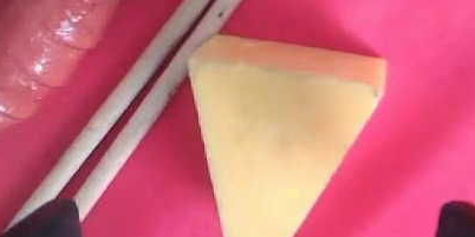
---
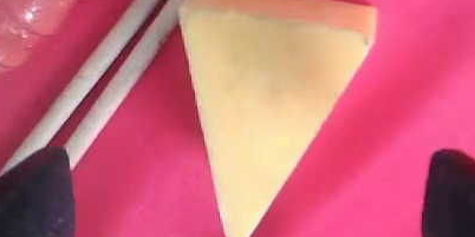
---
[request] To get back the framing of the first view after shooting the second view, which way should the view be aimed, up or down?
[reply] up
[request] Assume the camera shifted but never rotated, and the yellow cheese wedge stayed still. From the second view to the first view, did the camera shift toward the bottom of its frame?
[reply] no
